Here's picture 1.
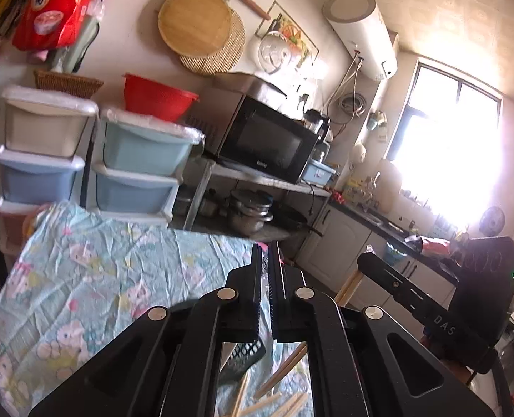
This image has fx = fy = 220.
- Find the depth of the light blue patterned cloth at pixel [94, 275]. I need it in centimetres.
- Roughly 35.1 centimeters.
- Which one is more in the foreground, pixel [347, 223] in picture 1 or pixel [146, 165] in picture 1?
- Closer: pixel [146, 165] in picture 1
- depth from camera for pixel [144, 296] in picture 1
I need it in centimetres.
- It's 38.7 centimeters away.
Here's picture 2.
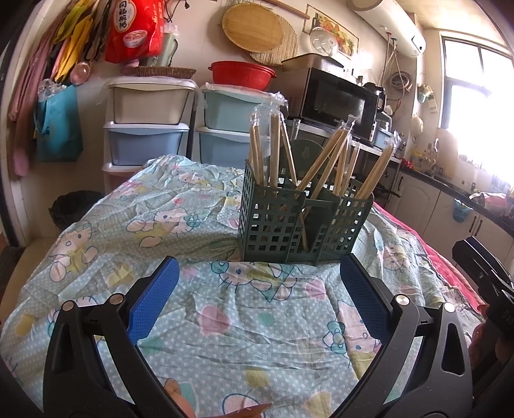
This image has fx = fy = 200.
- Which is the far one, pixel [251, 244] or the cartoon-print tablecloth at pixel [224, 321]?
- Pixel [251, 244] is further away.
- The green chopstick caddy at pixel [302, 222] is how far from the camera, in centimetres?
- Somewhere near 24.4 centimeters.
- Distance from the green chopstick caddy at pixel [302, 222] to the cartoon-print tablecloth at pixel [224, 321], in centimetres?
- Roughly 14.9 centimeters.
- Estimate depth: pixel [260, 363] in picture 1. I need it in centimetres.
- About 35.1 centimeters.
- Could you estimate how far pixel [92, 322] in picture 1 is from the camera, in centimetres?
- Estimated at 26.3 centimeters.
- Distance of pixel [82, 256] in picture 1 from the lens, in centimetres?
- 37.0 centimeters or so.
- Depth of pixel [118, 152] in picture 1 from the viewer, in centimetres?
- About 54.0 centimeters.
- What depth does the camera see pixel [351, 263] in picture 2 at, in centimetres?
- About 9.5 centimeters.
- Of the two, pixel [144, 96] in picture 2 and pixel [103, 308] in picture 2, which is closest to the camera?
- The closer one is pixel [103, 308] in picture 2.
